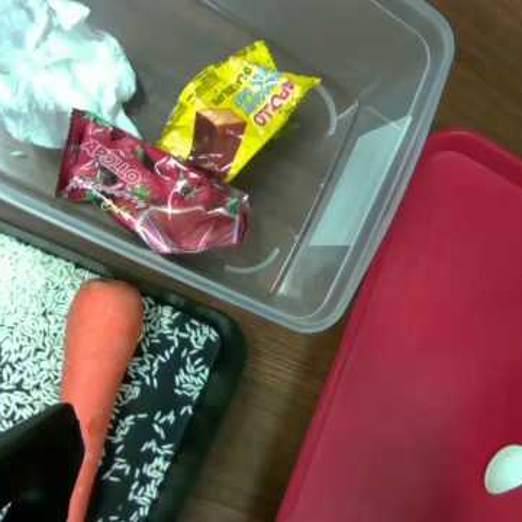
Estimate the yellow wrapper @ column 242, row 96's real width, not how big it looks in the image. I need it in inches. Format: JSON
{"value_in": 2.1}
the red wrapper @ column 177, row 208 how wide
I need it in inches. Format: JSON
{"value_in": 1.9}
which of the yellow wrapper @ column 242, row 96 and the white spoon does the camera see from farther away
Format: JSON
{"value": "white spoon"}
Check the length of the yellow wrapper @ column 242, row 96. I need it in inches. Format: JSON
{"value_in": 3.2}
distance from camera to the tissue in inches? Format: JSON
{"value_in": 9.7}
